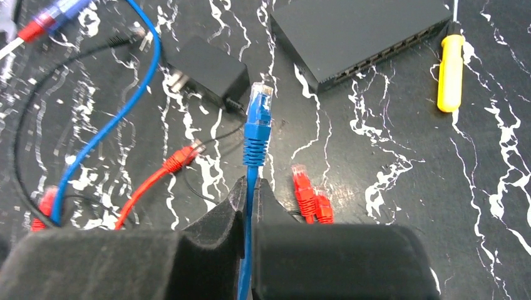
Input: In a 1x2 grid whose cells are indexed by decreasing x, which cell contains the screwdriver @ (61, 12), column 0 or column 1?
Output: column 1
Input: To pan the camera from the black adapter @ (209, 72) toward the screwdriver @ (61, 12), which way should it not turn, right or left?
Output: right
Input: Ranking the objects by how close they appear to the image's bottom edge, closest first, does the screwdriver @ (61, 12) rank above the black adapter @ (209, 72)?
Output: no
